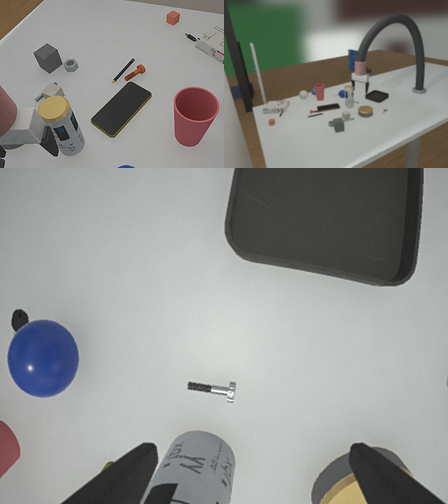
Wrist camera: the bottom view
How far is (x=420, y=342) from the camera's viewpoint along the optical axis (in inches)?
6.96

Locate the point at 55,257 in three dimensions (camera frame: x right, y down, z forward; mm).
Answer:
(-138, -65, 202)

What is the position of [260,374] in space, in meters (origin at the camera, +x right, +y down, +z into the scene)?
(0.025, 0.027, 0.196)

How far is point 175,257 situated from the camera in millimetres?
190

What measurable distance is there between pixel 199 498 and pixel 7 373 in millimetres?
227

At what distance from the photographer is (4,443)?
0.219m

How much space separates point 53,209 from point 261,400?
0.226 meters

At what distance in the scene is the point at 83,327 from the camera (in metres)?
0.207

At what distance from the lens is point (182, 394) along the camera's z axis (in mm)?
205

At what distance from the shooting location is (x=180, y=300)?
19.4 centimetres

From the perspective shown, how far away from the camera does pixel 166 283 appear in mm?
194

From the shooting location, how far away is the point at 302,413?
0.196 meters

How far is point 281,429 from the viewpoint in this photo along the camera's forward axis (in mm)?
200

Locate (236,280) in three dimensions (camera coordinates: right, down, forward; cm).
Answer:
(0.8, -3.7, 18.8)

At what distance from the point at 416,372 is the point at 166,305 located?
18.9 centimetres
